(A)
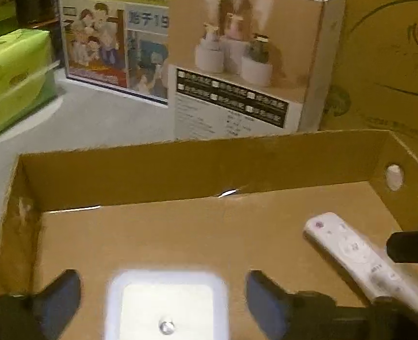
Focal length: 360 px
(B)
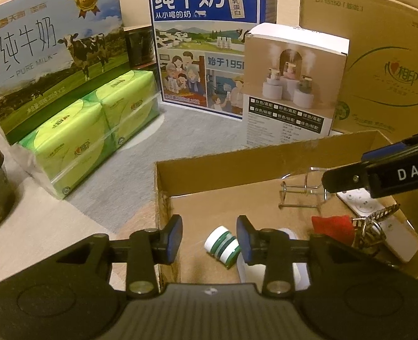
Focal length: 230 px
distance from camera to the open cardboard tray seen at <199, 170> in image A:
0.290 meters.
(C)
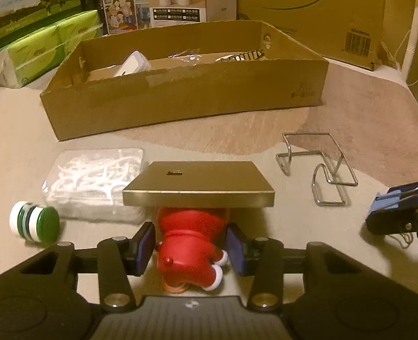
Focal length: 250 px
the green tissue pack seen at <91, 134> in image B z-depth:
0.309 meters.
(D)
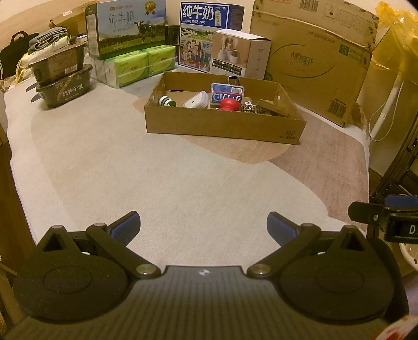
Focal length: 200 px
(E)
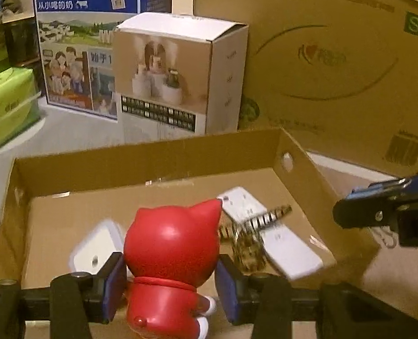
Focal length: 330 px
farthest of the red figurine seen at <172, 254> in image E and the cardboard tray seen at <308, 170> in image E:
The cardboard tray.
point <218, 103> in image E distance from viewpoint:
0.394 meters.
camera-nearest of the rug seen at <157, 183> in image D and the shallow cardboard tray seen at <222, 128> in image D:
The rug.
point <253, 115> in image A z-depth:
0.304 meters.
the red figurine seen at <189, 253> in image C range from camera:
0.124 meters.
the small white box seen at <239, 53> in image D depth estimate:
0.461 meters.
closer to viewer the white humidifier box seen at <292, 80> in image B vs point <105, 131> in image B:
The white humidifier box seen at <292, 80> in image B.
